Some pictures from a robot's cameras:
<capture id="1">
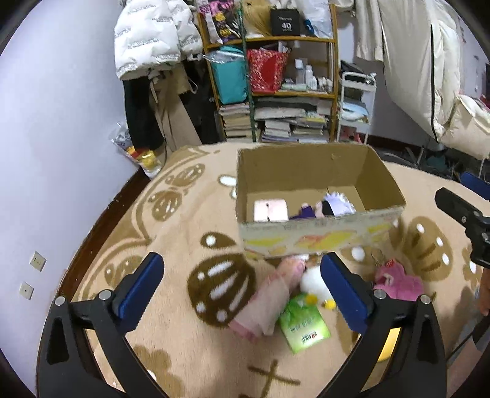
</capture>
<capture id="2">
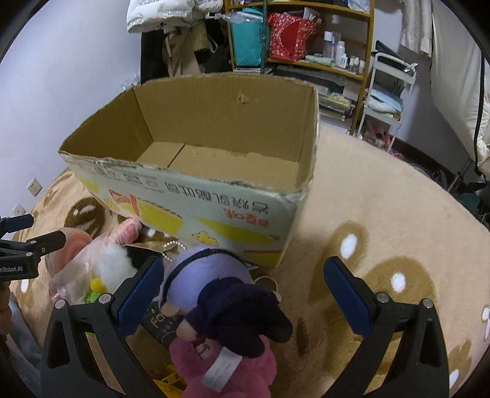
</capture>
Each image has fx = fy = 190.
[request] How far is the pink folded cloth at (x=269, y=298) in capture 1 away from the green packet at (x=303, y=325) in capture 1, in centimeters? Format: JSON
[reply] {"estimate_cm": 6}
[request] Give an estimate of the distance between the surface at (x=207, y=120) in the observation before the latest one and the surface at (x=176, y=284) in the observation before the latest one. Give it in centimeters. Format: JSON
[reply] {"estimate_cm": 106}
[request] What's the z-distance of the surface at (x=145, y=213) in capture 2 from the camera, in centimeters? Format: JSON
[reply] {"estimate_cm": 15}
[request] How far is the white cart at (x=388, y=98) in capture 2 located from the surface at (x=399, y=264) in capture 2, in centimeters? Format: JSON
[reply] {"estimate_cm": 84}
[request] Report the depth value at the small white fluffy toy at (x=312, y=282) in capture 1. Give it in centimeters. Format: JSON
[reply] {"estimate_cm": 21}
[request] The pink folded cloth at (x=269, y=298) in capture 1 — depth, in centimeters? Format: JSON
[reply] {"estimate_cm": 21}
